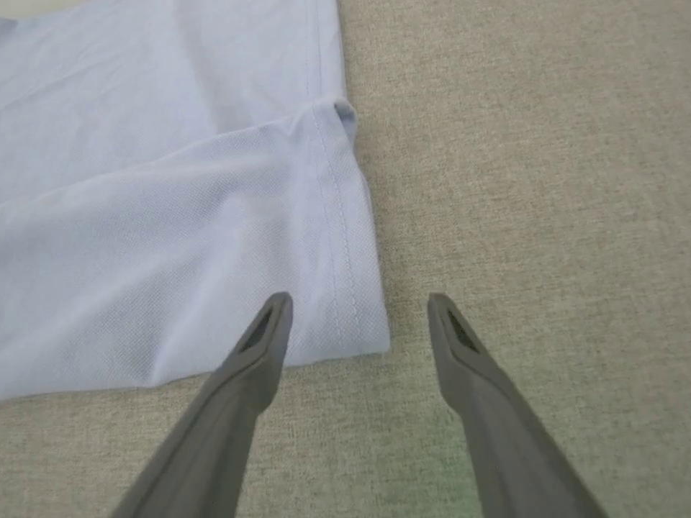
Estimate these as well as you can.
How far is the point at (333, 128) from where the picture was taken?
I'd say 14.0 cm.
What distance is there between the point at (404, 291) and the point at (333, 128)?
Just about 6.9 cm.
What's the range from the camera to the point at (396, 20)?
Close to 19.0 cm.
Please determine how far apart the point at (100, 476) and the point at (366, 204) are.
Estimated: 13.7 cm.
